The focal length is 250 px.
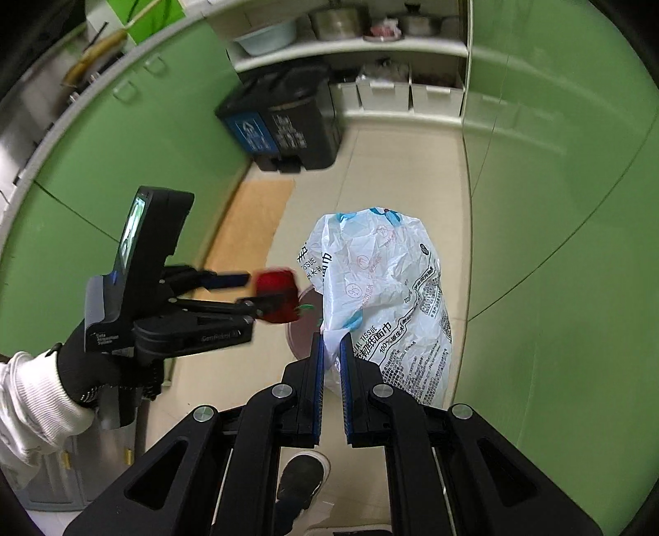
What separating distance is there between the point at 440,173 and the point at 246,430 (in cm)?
97.4

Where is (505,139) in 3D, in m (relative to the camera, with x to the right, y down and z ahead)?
(0.350, -0.282, 0.362)

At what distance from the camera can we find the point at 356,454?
0.568 meters

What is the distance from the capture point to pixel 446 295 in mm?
670

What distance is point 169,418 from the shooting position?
2.354 ft

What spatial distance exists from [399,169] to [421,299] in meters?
0.868

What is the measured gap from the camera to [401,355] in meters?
0.127

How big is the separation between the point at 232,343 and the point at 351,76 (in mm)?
1100

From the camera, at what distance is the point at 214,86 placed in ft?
2.215

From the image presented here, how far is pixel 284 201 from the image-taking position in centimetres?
92.8

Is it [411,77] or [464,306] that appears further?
[411,77]

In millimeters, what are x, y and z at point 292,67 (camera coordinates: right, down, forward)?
(-153, -815, 709)

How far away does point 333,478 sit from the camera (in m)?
0.553

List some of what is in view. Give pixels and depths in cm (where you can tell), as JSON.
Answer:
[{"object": "red net bag", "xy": [278, 280]}, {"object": "bin", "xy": [303, 333]}, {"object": "white plastic tissue wrapper", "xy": [383, 289], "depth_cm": 12.8}]

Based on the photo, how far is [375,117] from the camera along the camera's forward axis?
3.011 feet

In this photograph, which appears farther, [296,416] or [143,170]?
[143,170]

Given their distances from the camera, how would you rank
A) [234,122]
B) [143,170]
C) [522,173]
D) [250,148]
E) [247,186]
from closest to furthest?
[522,173]
[143,170]
[234,122]
[250,148]
[247,186]

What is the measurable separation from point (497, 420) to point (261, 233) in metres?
0.891
